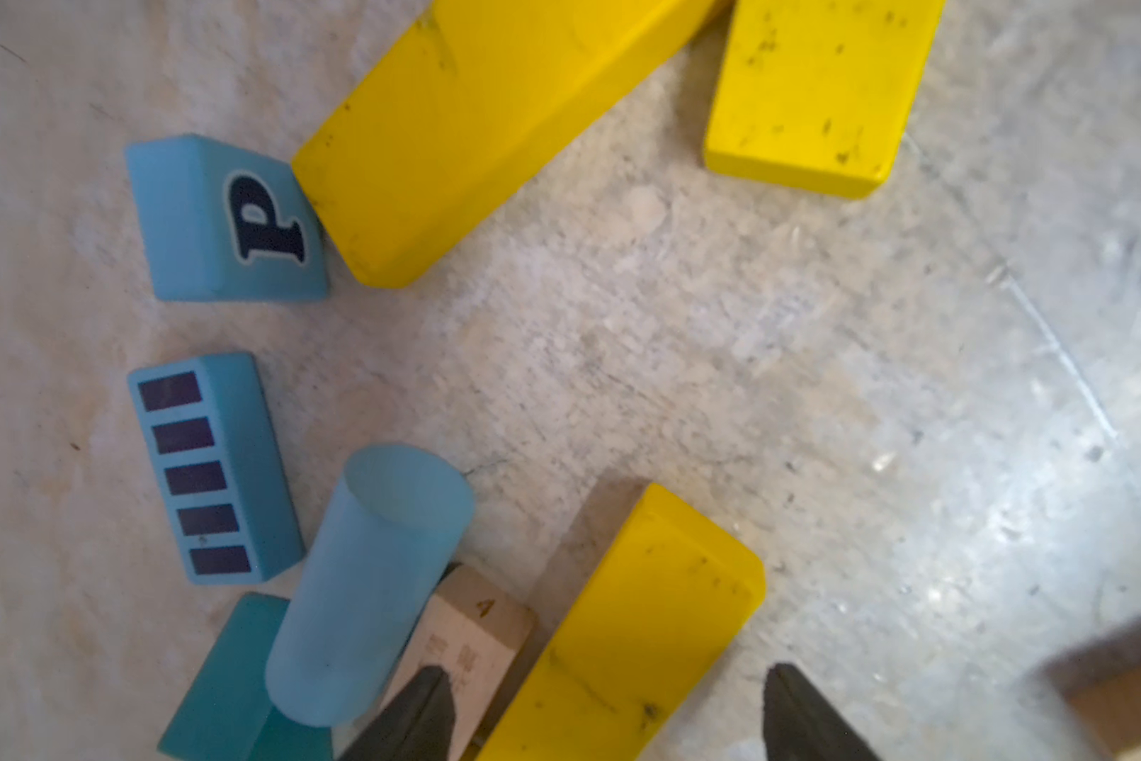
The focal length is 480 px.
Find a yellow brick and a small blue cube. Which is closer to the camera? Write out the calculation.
Yellow brick: at (820, 75), depth: about 7.5 cm
Small blue cube: at (225, 214), depth: about 9.6 cm
Comparison: 7.5 < 9.6
Answer: yellow brick
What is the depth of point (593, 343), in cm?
10.7
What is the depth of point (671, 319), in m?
0.102
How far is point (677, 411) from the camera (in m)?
0.105
